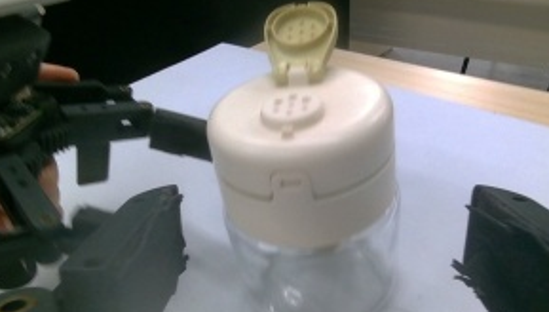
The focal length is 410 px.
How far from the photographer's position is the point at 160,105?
0.469 m

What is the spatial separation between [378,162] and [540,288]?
0.295ft

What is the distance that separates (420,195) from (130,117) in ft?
0.632

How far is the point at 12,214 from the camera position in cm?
15.5

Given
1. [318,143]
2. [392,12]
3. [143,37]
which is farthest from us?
[392,12]

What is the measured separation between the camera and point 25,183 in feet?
0.518

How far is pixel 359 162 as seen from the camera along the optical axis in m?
0.151

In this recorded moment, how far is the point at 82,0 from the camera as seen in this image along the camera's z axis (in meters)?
0.746

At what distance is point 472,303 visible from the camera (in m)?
0.206

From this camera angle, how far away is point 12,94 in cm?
18.5

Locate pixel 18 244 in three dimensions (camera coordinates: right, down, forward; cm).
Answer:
(-8.9, 3.1, 14.3)

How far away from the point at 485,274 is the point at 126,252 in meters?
0.073

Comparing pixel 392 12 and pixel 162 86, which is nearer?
pixel 162 86

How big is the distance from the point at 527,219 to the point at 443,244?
17.7 centimetres

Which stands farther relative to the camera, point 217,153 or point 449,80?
point 449,80

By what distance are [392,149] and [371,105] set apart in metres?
0.022

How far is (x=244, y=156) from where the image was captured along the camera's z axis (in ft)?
0.498

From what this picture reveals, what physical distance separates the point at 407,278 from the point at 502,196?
154 millimetres

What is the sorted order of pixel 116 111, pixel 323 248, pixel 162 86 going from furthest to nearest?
1. pixel 162 86
2. pixel 116 111
3. pixel 323 248

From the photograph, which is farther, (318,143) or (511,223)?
(318,143)

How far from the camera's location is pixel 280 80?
184 millimetres

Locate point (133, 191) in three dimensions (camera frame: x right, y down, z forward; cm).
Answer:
(-11.4, 2.9, 34.0)

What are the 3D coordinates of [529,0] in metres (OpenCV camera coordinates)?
(0.753, -0.457, 1.222)
